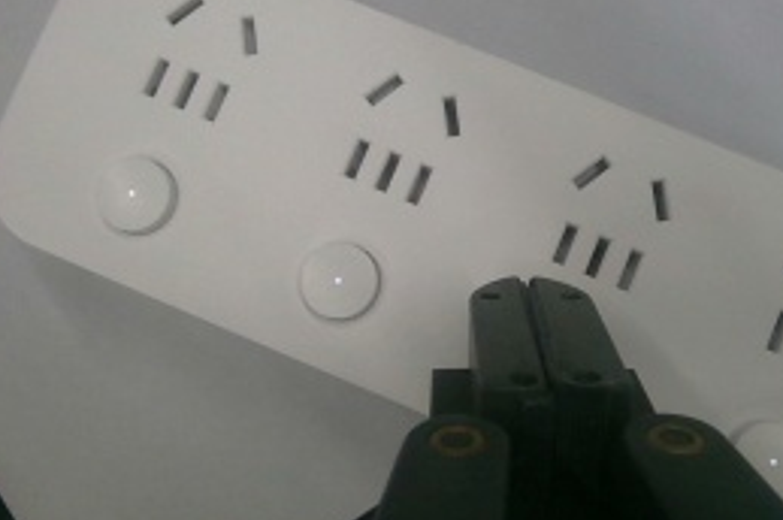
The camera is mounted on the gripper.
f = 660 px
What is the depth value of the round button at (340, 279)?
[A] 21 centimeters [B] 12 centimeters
B

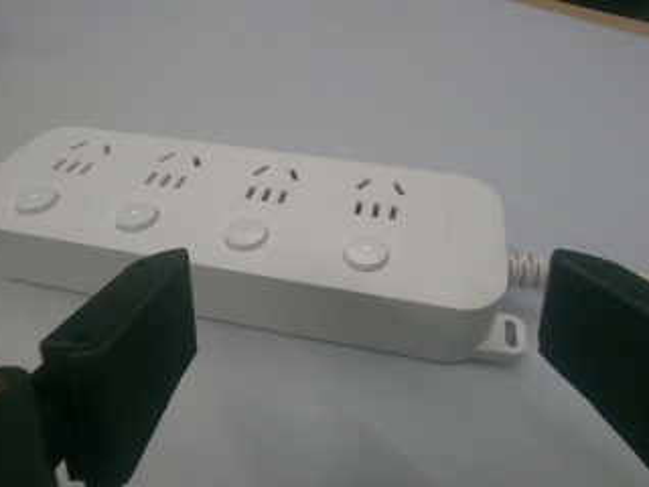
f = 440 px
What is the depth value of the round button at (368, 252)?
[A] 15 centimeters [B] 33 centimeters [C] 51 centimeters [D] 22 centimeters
A

